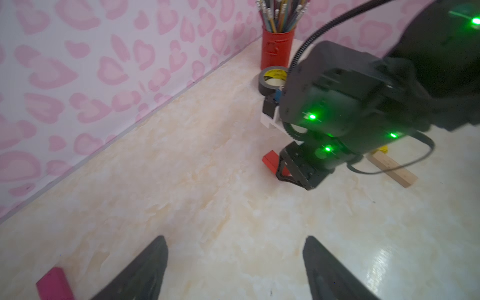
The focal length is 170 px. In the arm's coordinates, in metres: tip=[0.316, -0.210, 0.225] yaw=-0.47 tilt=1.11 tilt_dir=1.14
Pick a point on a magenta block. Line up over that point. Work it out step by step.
Magenta block: at (53, 284)
Spot straight below the gripper: (245, 268)
Offset right in the image ≈ -0.307 m
Offset up in the image ≈ -0.021 m
Image right, in the arm's axes = (cos(yaw), sin(yaw)) = (cos(-0.47), sin(-0.47)) = (0.892, -0.453)
Image up, in the arm's axes = (-sin(yaw), cos(yaw)) = (0.453, 0.892)
Move = offset right × image right + offset up × image up = -0.307 × (0.892, -0.453) + (-0.021) × (0.453, 0.892) = (-0.283, 0.120) m
Goal = tip + move = (0.316, -0.210) + (-0.283, 0.120) = (0.033, -0.090) m
Distance to move = √((-0.283)² + 0.120²) = 0.307 m
Lined up already (within 0.02 m)? 0.307 ≥ 0.02, so no
